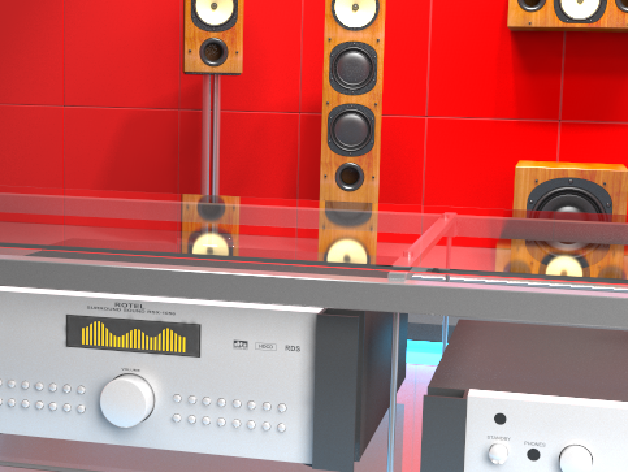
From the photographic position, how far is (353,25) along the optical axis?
3.92 metres

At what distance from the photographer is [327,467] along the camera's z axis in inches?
40.8

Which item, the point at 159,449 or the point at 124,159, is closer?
the point at 159,449

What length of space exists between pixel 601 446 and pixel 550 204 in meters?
2.86

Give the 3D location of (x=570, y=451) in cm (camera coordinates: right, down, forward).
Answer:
(22, 18, 99)

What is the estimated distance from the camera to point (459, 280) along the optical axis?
12.1ft

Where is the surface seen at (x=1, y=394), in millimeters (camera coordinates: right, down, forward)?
(-303, 154, 1108)

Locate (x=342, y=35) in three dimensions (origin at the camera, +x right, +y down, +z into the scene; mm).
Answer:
(96, -679, 3925)

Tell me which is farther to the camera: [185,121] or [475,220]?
[185,121]

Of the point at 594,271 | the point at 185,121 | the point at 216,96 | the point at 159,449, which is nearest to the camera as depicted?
the point at 594,271

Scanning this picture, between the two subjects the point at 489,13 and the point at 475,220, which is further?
the point at 489,13

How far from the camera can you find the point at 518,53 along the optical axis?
4.35 meters

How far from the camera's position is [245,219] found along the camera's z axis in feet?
4.23

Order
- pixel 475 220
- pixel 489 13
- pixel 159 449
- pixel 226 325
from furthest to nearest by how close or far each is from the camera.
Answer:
1. pixel 489 13
2. pixel 475 220
3. pixel 159 449
4. pixel 226 325

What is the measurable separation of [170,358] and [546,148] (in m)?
3.49

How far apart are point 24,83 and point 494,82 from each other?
6.33ft

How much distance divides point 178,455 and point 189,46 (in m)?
3.05

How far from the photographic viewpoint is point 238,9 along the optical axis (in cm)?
403

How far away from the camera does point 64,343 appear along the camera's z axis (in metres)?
1.09

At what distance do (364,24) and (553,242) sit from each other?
2856 millimetres

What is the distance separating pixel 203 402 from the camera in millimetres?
1063

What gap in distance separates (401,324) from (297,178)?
10.8 feet

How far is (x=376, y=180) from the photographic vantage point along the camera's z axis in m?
3.98
